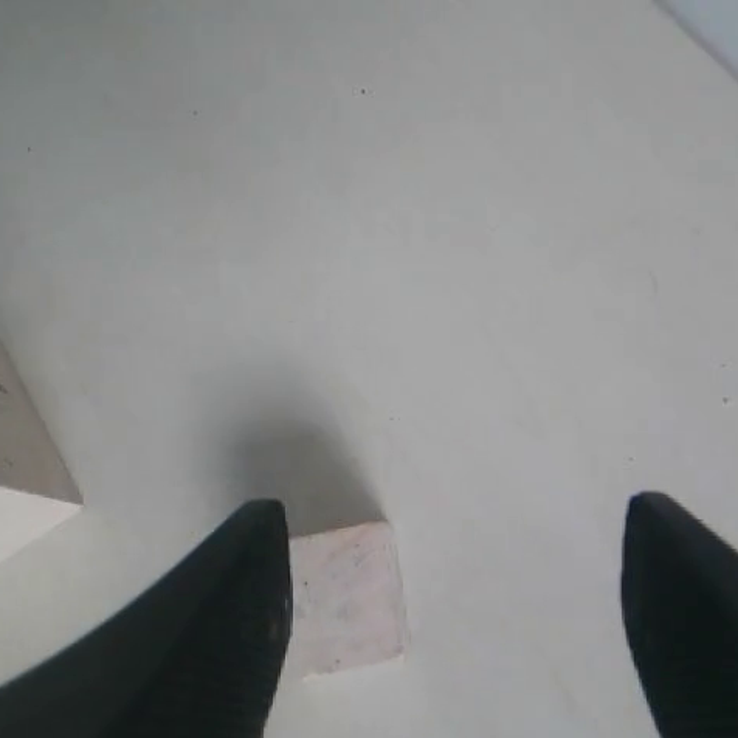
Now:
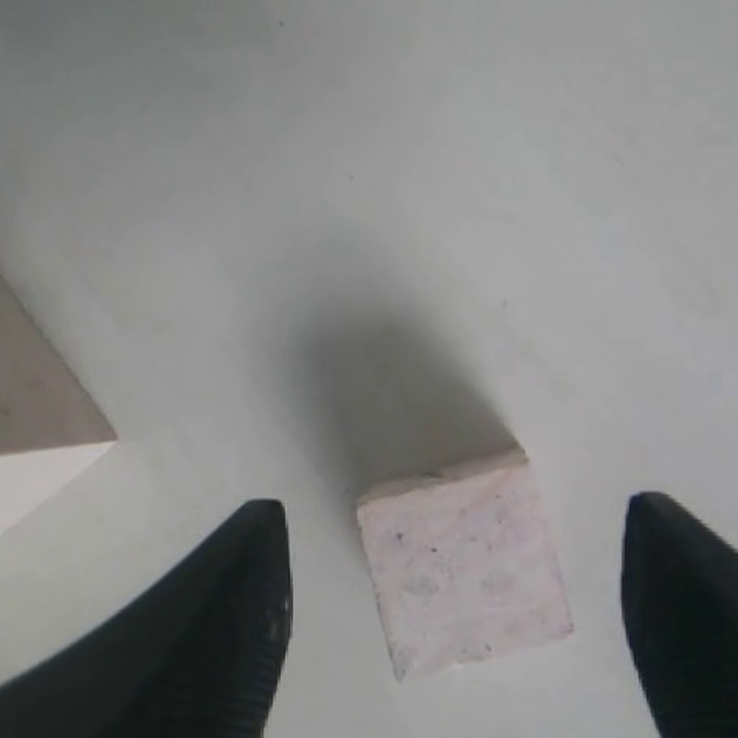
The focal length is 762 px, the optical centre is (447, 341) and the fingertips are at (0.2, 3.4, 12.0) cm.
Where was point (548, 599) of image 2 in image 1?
[385, 626]
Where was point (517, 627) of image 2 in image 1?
[360, 646]
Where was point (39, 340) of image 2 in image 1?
[37, 423]
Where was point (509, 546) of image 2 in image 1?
[361, 584]
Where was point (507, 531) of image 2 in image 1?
[361, 572]
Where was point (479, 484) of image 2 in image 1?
[345, 535]
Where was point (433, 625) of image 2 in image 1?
[299, 642]
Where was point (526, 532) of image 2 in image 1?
[374, 574]
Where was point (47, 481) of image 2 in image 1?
[32, 526]
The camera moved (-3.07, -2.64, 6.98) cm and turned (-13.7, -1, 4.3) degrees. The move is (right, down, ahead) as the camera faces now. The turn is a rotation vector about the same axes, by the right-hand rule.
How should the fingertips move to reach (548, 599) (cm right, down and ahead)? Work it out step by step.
Same point in image 1: (385, 626)
Lens distortion: small
With the camera's turn undone = (385, 626) rotated by (13.7, 1, -4.3) degrees = (415, 435)
Disparity in y = 435 − 599 = -164 px
Pixels from centre = 435 − 341 = 94 px
Depth = (focal length × move down − pixels from centre × move ahead) / disparity = (762 × (-2.64) − 94 × 6.98) / (-164) = (-2011.68 − 656.12) / (-164) = -2667.8 / (-164) = 16.3 cm
Right of the camera = (x − centre x) × depth / focal length = (548 − 447) × 16.3 / 762 = 2.2 cm
Down from the camera = (y − centre y) × depth / focal length = (599 − 341) × 16.3 / 762 = 5.5 cm
Offset = (right, down, depth) − fingertips = (2.2, 5.5, 16.3) − (0.2, 3.4, 12.0) = (2.0, 2.1, 4.3) cm
Between the fingers? no
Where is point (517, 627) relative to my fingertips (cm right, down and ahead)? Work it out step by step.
Same point in image 1: (360, 646)
Lens distortion: small
With the camera's turn undone = (360, 646) rotated by (13.7, 1, -4.3) degrees = (394, 454)
Disparity in y = 454 − 627 = -173 px
Pixels from centre = 454 − 341 = 113 px
Depth = (focal length × move down − pixels from centre × move ahead) / disparity = (762 × (-2.64) − 113 × 6.98) / (-173) = (-2011.68 − 788.74) / (-173) = -2800.42 / (-173) = 16.2 cm
Right of the camera = (x − centre x) × depth / focal length = (517 − 447) × 16.2 / 762 = 1.5 cm
Down from the camera = (y − centre y) × depth / focal length = (627 − 341) × 16.2 / 762 = 6.1 cm
Offset = (right, down, depth) − fingertips = (1.5, 6.1, 16.2) − (0.2, 3.4, 12.0) = (1.3, 2.7, 4.2) cm
Between the fingers? no
